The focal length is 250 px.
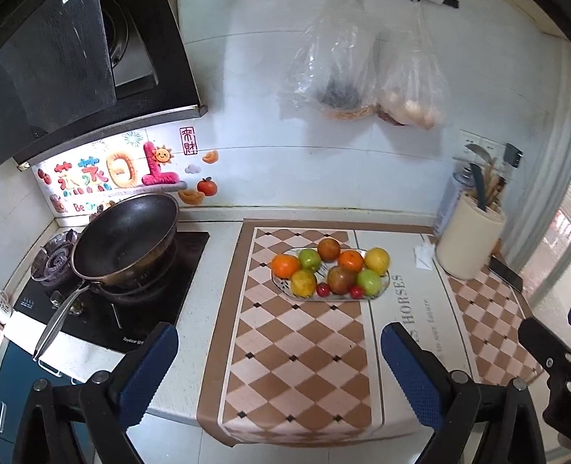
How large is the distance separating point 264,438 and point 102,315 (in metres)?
0.475

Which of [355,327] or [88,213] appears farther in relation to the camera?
[88,213]

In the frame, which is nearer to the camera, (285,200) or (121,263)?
(121,263)

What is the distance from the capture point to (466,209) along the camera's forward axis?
0.488 metres

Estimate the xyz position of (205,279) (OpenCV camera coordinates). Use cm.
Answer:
(-19.5, 11.3, 57.4)

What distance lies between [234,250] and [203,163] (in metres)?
0.257

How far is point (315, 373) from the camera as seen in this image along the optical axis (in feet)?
1.310

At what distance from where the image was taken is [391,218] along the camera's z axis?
0.726m

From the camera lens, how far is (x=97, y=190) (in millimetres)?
685

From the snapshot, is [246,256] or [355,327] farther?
[246,256]

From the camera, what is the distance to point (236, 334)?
0.463m

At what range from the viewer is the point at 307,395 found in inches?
14.46

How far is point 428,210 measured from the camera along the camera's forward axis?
2.322 ft

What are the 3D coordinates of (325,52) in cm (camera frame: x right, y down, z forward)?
(7.3, -32.4, 35.8)

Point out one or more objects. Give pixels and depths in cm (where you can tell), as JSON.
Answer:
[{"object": "slanted black hood", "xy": [53, 65]}, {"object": "dark round wok", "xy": [126, 235], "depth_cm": 58.7}]

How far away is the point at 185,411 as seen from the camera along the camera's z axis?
331 mm

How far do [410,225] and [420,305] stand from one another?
31.4 cm

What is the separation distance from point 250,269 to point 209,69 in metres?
0.501
